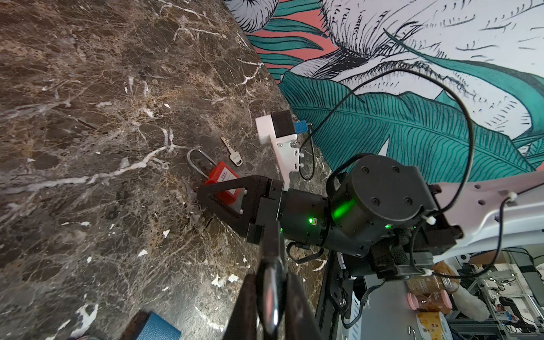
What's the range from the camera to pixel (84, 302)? 16.9 cm, roughly.
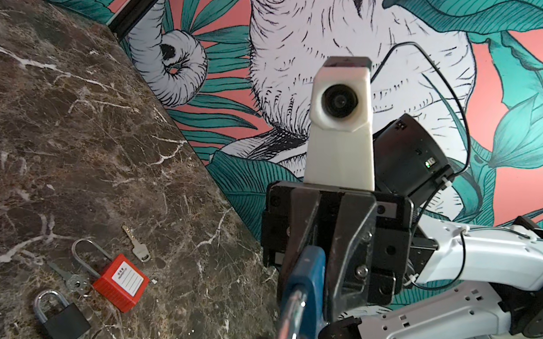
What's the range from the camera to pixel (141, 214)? 43.6 cm, roughly.
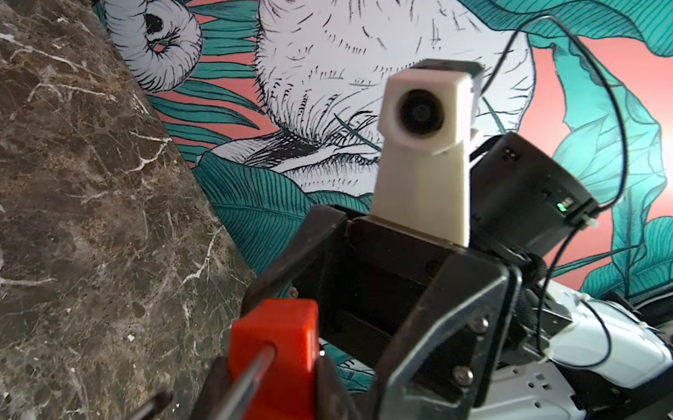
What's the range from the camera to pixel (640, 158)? 69.9 cm, roughly.
